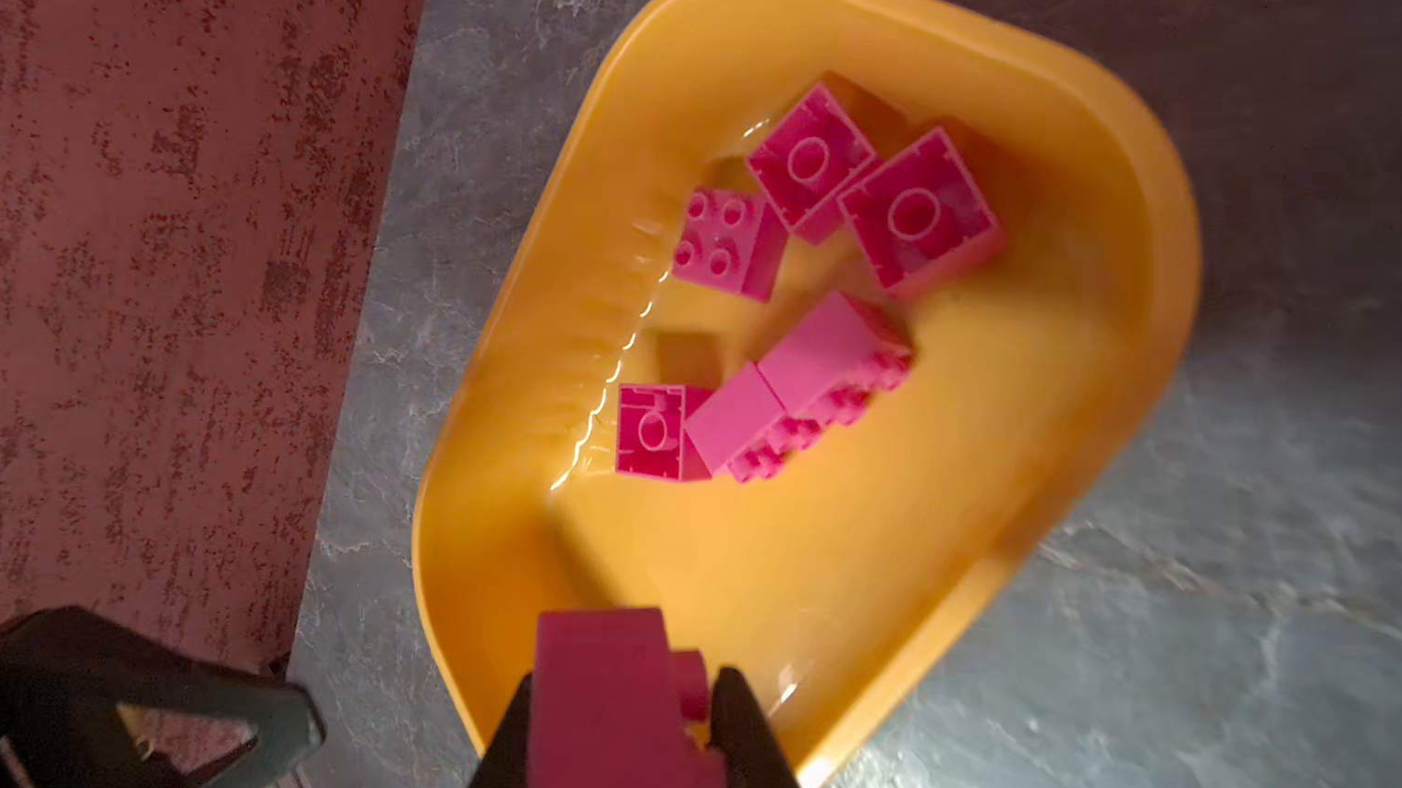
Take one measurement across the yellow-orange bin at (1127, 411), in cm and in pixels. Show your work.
Real size: about 17.1 cm
Edge pixels: (505, 283), (1057, 524)
Size in the image = sqrt((1057 - 505)^2 + (524 - 283)^2) = 602 px
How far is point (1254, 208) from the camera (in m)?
0.14
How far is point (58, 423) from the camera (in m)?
0.39
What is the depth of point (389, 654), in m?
0.39
